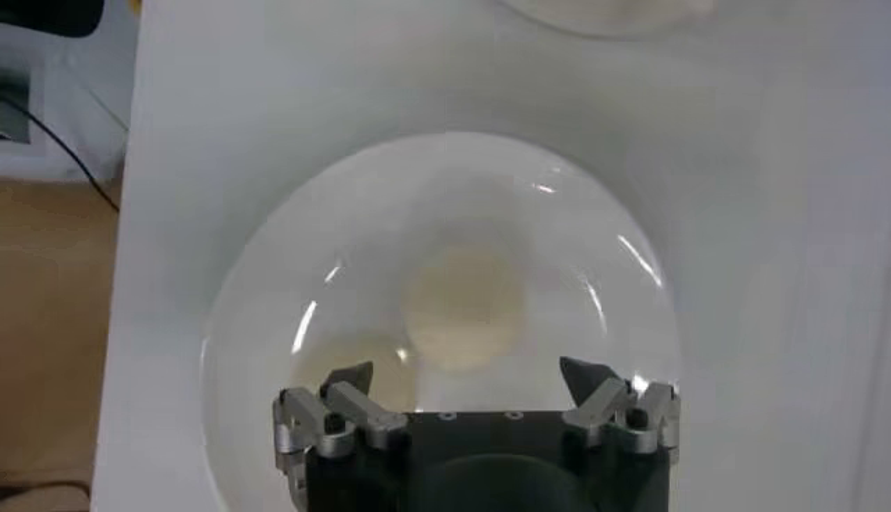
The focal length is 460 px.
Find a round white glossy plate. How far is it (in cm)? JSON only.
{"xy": [279, 306], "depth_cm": 27.6}
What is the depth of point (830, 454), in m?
0.383
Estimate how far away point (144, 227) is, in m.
0.268
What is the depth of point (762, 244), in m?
0.357
